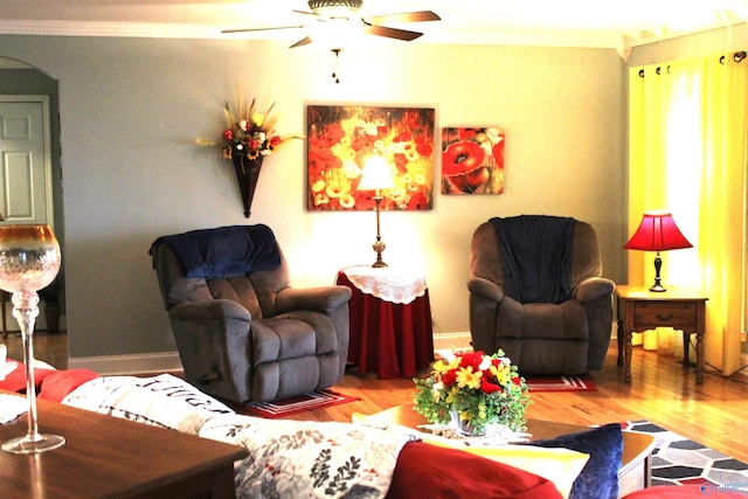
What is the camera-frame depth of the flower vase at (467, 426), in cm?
307.6
